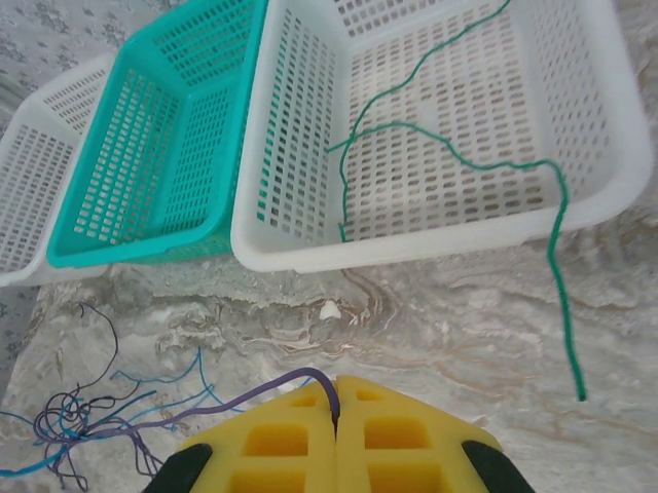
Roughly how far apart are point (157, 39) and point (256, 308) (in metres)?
0.411

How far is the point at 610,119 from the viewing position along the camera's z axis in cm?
21.0

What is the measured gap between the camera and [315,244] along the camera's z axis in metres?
0.362

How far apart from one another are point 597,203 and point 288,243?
21.7cm

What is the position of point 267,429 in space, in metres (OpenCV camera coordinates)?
(-0.011, 0.033, 0.071)

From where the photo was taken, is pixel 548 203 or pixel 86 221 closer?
pixel 548 203

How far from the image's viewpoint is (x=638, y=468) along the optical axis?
0.229m

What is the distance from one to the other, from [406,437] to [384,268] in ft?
0.934

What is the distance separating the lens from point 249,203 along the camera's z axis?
316mm

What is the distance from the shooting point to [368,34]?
17.95 inches

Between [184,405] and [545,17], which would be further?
[184,405]

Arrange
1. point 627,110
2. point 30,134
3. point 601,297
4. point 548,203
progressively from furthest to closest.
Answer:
point 30,134 > point 548,203 > point 601,297 > point 627,110

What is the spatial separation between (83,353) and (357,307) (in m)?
0.387

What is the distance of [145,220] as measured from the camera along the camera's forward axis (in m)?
0.528

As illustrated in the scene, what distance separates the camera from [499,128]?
345 millimetres

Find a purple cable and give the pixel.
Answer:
(247,399)

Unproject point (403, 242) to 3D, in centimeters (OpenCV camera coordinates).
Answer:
(4.3, -0.2, 23.5)

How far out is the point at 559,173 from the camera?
294mm

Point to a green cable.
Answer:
[453, 151]
